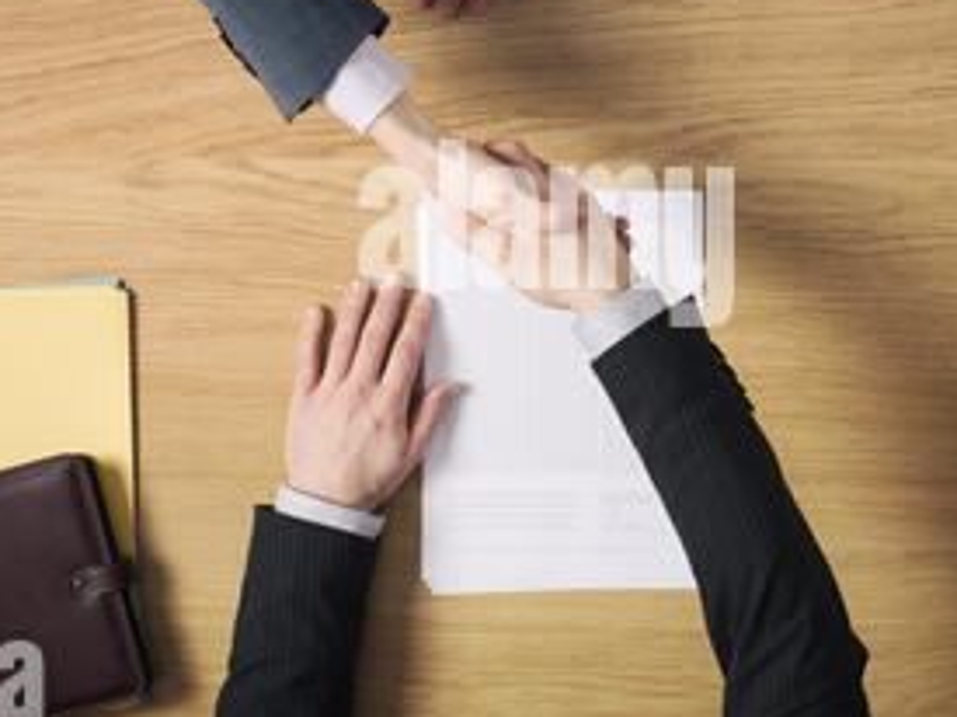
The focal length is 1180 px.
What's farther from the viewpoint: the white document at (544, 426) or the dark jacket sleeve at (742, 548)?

The white document

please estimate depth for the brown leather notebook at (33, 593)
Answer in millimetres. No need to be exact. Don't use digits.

Eight hundred sixty-one millimetres

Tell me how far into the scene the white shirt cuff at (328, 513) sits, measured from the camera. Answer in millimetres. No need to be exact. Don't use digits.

Eight hundred seventy millimetres

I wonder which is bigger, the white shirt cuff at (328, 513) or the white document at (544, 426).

The white document

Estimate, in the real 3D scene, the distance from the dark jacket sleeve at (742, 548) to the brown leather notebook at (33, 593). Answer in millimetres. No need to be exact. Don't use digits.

Five hundred seventeen millimetres

